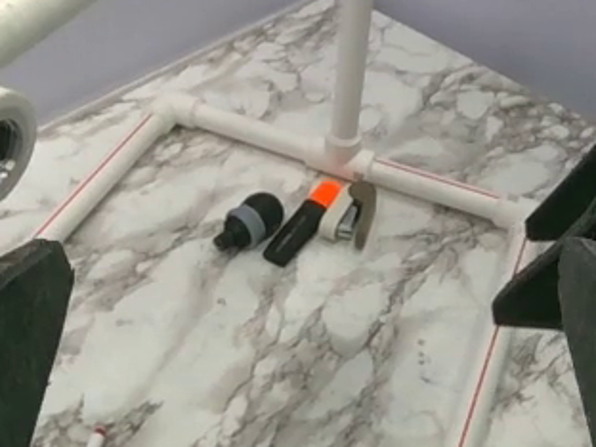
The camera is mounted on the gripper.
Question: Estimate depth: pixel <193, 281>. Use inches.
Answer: Close to 28.0in.

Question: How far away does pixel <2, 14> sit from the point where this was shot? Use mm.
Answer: Looks like 276mm.

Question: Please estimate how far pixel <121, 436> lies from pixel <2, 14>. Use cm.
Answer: 39.8cm

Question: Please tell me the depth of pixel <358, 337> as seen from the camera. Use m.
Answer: Pixel <358, 337> sits about 0.673m away.

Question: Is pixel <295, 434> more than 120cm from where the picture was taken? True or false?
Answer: false

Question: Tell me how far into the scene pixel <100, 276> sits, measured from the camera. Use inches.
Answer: Roughly 28.1in.

